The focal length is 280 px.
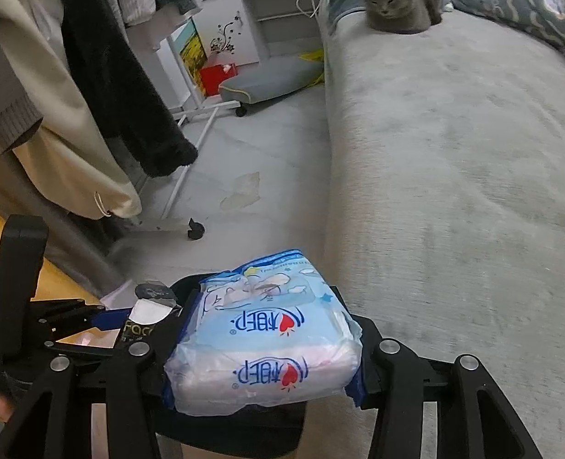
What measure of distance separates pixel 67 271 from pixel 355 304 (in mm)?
720

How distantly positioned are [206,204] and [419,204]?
759mm

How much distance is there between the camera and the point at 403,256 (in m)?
0.17

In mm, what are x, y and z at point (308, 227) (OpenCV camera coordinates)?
(67, -4, 731)

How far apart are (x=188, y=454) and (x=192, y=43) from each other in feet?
5.50

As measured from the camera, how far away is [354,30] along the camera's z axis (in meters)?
0.49

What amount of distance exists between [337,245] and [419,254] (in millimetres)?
80

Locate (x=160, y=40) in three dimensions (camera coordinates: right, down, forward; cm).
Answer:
(-44.4, -70.6, 80.6)

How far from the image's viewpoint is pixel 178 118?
3.889ft

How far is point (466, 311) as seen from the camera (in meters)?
0.13

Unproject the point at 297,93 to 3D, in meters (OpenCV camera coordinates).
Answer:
(0.077, -0.622, 1.187)

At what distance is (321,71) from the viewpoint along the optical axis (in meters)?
1.20

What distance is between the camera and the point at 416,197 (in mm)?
187

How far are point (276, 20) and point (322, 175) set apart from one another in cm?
119.9

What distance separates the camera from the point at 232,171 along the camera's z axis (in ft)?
3.07

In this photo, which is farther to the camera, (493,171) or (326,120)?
(326,120)

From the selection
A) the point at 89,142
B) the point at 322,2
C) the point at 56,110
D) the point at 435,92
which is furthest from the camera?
the point at 322,2

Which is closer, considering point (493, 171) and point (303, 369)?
point (303, 369)

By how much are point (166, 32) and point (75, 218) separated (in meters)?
0.73

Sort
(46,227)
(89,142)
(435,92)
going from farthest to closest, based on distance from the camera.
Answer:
(89,142) → (435,92) → (46,227)

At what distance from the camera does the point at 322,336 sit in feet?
0.26

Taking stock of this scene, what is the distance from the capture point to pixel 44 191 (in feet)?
1.34

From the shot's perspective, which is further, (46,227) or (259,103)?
(259,103)
